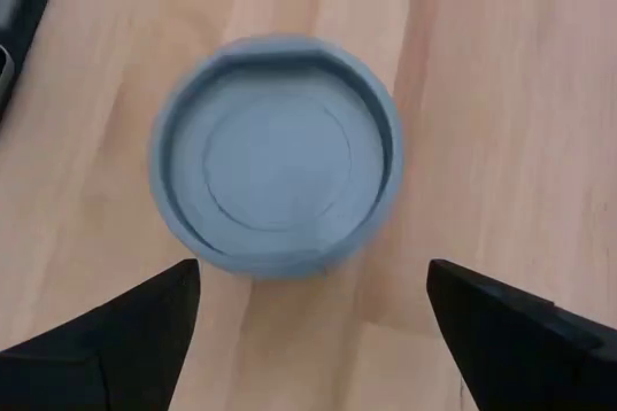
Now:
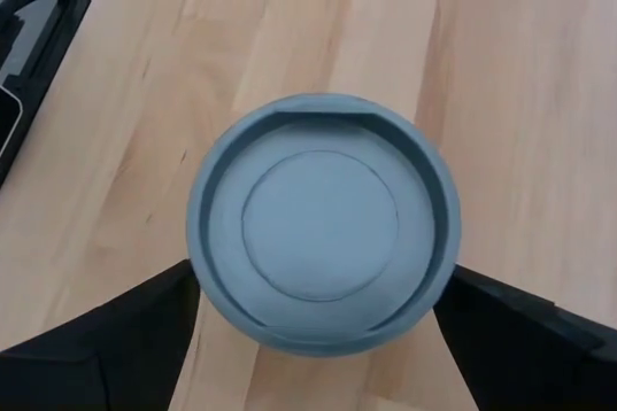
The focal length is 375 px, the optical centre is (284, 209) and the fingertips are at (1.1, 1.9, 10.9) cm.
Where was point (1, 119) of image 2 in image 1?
out of view
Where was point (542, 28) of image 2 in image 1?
out of view
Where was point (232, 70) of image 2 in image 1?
[217, 17]
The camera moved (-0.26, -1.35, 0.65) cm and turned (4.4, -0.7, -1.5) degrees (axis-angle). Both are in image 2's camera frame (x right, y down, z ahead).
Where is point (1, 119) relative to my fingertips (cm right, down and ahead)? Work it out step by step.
Same point in image 1: out of view, so can't triangulate
Depth ≈ 17.2 cm
Right of the camera = (x - centre x) * depth / focal length = (1 - 284) * 17.2 / 375 = -13.0 cm
Down from the camera = (y - centre y) * depth / focal length = (119 - 209) * 17.2 / 375 = -4.1 cm
Offset = (right, down, depth) - fingertips = (-13.0, -4.1, 17.2) - (1.1, 1.9, 10.9) = (-14.1, -6.0, 6.3) cm
Between the fingers? no
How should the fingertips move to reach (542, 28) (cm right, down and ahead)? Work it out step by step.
Same point in image 1: out of view, so can't triangulate
Depth ≈ 19.2 cm
Right of the camera ≈ 13.4 cm
Down from the camera ≈ -9.4 cm
Offset = (right, down, depth) - fingertips = (13.4, -9.4, 19.2) - (1.1, 1.9, 10.9) = (12.3, -11.3, 8.3) cm
Between the fingers? no
